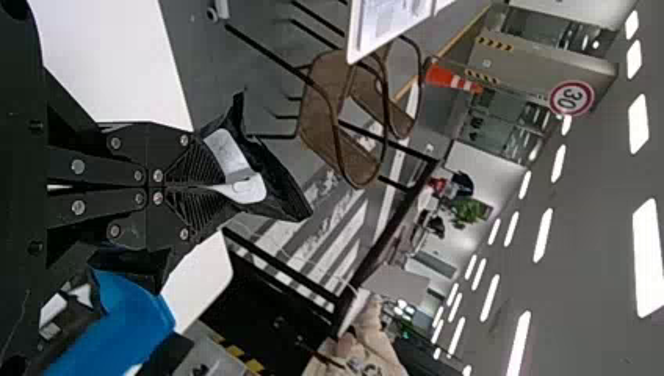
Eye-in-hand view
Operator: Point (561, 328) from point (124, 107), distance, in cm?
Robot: As the crow flies, point (561, 328) to point (124, 107) is 473.1 cm.
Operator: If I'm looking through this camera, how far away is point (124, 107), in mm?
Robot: Point (124, 107) has a depth from the camera of 421 mm.
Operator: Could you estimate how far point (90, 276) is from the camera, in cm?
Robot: The estimated depth of point (90, 276) from the camera is 45.4 cm.
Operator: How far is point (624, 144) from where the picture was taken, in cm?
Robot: Point (624, 144) sits 452.4 cm from the camera.
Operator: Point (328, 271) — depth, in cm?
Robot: The depth of point (328, 271) is 473.5 cm.
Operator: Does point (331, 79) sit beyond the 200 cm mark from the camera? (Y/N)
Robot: N.
